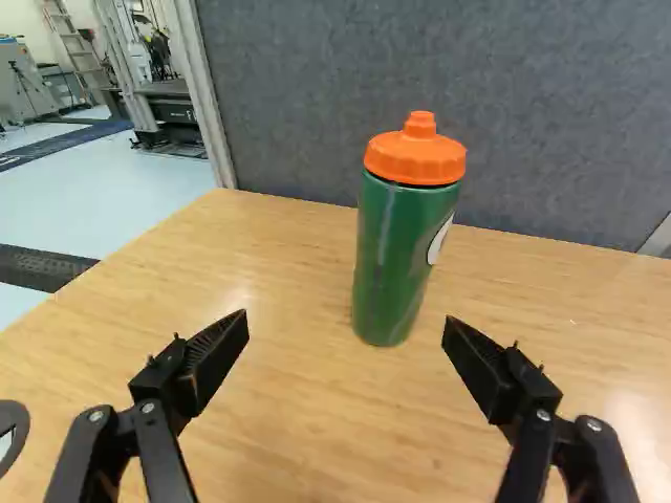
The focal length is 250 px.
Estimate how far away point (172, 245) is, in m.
0.398
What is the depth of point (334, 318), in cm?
30.3
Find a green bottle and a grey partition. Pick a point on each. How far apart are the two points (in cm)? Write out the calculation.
Green bottle: pixel (397, 253), depth ≈ 19.0 cm
Grey partition: pixel (503, 116), depth ≈ 37.8 cm
Offset in the image plane ≈ 29.6 cm
Depth offset = 37.8 − 19.0 = 18.8 cm
Straight-line distance = √(offset in the image plane² + depth offset²) = √(29.6² + 18.8²) = 35.1 cm
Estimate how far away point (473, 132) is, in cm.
40.1
